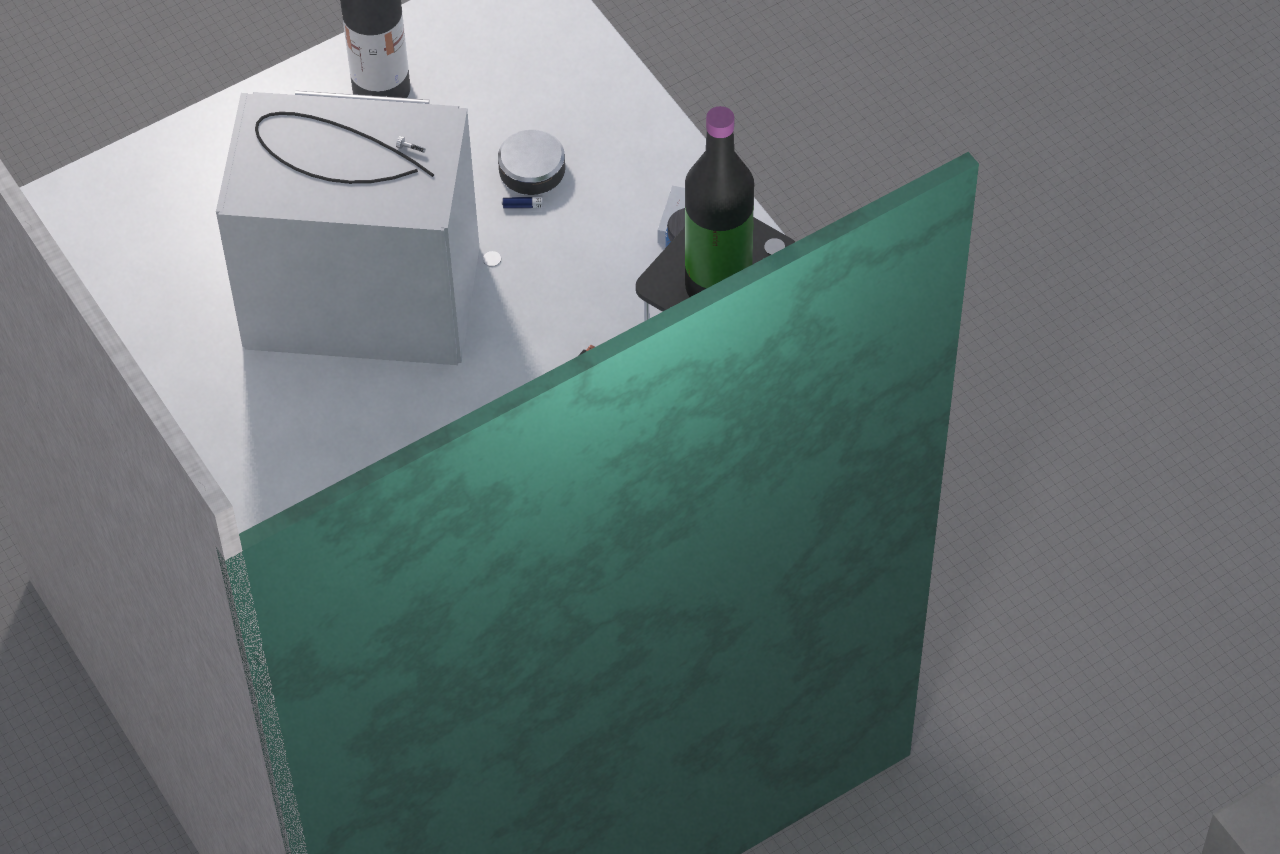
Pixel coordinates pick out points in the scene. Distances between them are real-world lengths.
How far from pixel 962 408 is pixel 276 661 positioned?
5.847 ft

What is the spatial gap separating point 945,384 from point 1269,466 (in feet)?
3.977

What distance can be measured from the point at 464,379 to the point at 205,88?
154.0cm

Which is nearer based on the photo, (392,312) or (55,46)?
(392,312)

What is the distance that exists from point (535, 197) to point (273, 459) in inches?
19.42

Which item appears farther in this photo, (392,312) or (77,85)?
(77,85)

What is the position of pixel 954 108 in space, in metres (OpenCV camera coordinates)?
(0.511, -0.517, 5.387)

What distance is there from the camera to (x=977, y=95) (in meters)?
5.402

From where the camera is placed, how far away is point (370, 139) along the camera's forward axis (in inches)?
154.17

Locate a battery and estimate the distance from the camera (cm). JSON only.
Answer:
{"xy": [521, 202], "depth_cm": 419.3}

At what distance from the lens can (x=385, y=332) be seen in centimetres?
402.8

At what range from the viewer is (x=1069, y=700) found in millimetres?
4780

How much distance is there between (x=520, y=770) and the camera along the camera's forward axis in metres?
4.063

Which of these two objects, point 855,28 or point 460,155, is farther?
point 855,28

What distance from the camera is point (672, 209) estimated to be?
4166 millimetres

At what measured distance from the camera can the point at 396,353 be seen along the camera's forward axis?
4.063 m

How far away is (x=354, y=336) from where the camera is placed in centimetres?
404.2

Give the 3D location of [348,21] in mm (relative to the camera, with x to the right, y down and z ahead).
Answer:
(-366, -509, 4165)
